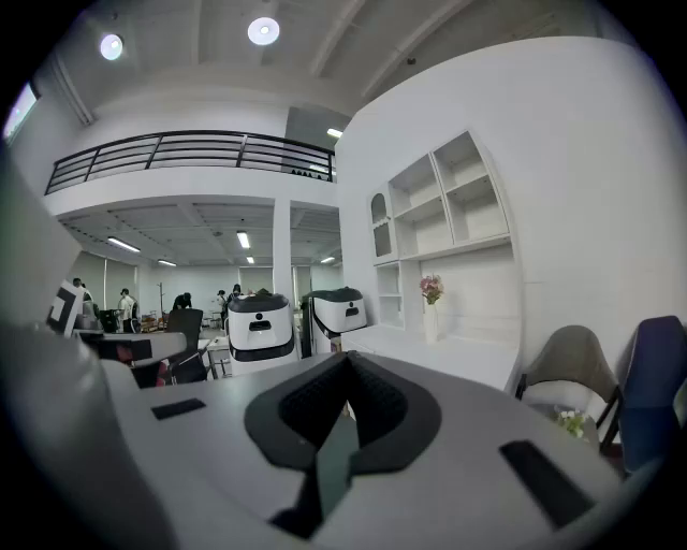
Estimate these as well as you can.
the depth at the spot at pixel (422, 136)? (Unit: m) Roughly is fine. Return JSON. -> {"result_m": 1.1}
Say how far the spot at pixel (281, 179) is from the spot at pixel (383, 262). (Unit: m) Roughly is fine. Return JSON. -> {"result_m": 2.0}
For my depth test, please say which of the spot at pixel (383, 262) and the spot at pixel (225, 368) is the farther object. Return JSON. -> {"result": "spot at pixel (225, 368)"}
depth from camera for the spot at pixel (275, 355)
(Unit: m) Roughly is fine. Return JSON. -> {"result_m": 1.2}
